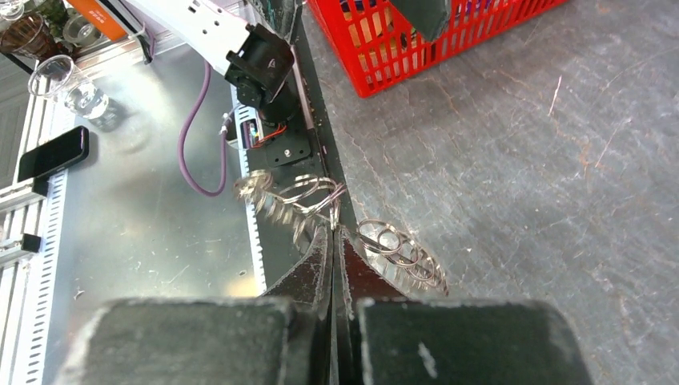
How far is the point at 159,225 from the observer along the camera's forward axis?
54.2 centimetres

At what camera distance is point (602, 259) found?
387 millimetres

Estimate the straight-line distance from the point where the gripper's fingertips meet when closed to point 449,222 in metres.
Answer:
0.328

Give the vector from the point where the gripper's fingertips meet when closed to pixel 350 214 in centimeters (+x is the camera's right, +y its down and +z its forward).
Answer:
(1.9, 1.2, 33.0)

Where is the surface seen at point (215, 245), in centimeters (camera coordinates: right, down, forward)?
(-17.9, 7.6, 50.5)

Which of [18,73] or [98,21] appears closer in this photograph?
[98,21]

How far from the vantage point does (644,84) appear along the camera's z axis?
0.451 meters

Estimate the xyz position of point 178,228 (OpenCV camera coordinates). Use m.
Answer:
(-0.246, 0.055, 0.531)

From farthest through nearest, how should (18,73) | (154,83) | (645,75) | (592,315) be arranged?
(18,73), (154,83), (645,75), (592,315)

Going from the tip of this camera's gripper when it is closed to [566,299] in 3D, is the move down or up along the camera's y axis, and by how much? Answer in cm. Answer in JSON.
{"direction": "down", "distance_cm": 10.1}

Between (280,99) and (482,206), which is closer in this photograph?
(482,206)

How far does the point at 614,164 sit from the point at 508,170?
0.398 ft

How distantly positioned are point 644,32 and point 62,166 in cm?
96.4

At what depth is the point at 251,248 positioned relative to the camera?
490mm

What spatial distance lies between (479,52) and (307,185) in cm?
33.4

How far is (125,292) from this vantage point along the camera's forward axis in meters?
0.510

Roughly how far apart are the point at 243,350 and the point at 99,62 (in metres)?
0.924

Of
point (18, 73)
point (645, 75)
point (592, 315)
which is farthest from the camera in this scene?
point (18, 73)

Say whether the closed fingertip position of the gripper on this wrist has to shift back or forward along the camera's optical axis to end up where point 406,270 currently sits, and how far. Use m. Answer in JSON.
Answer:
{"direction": "forward", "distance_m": 0.281}

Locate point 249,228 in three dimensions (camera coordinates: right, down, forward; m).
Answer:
(-0.129, 0.052, 0.502)

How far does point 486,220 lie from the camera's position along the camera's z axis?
1.418 feet

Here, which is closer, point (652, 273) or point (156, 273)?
point (652, 273)

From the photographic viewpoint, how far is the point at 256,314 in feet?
0.109

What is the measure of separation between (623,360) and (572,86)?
0.343 m

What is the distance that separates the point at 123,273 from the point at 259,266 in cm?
22.6

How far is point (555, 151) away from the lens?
17.51 inches

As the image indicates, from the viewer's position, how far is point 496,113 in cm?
48.4
